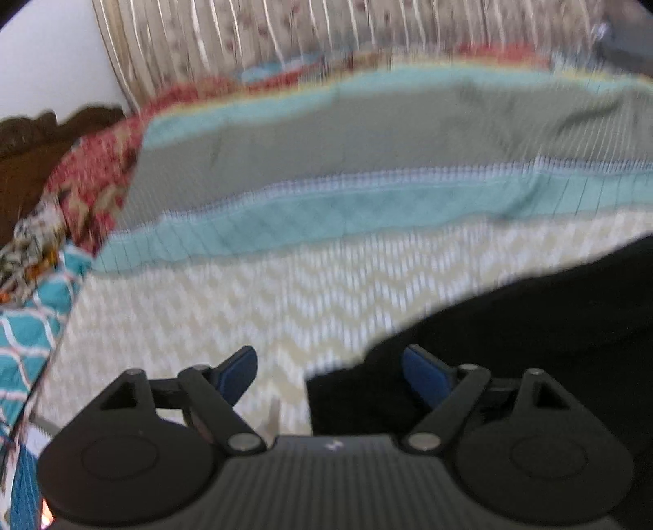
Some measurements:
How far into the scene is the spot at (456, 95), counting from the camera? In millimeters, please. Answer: Roughly 387 mm
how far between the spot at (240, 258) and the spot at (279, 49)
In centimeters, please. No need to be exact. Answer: Roughly 89 cm
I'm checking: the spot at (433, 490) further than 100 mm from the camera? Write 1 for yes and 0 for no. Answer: 0
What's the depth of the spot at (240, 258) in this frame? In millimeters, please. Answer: Roughly 345 mm
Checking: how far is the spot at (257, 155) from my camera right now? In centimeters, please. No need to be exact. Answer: Roughly 42 cm
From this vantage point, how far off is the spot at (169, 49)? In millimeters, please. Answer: Roughly 766 mm
